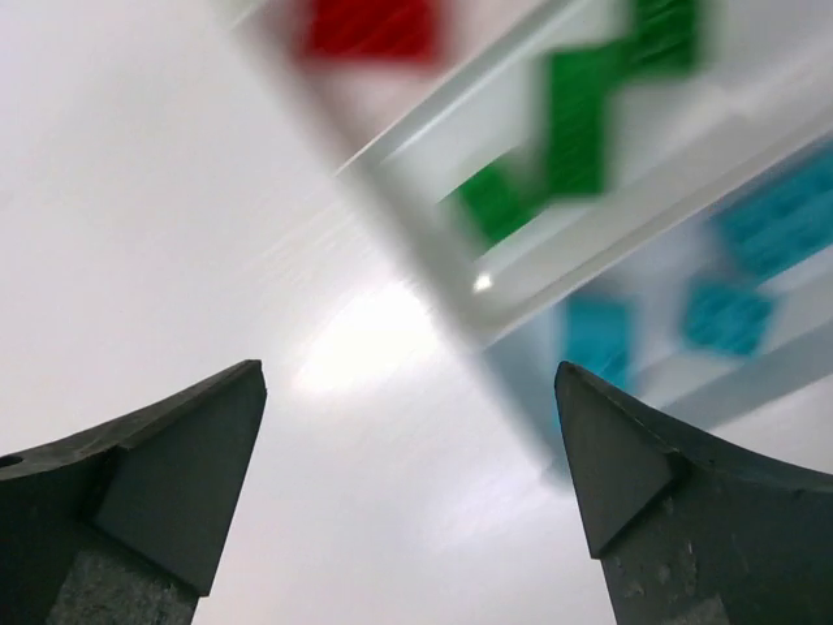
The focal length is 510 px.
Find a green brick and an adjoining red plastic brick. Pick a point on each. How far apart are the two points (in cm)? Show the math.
Green brick: at (582, 77), depth ≈ 21.6 cm
Adjoining red plastic brick: at (348, 29), depth ≈ 22.6 cm
Offset in the image plane ≈ 10.5 cm
Depth offset = 22.6 - 21.6 = 1.0 cm
Total distance = sqrt(offset in the image plane^2 + depth offset^2) = sqrt(10.5^2 + 1.0^2) = 10.5 cm
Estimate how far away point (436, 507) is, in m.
0.297
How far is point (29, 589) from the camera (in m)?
0.066
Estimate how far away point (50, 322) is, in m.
0.337
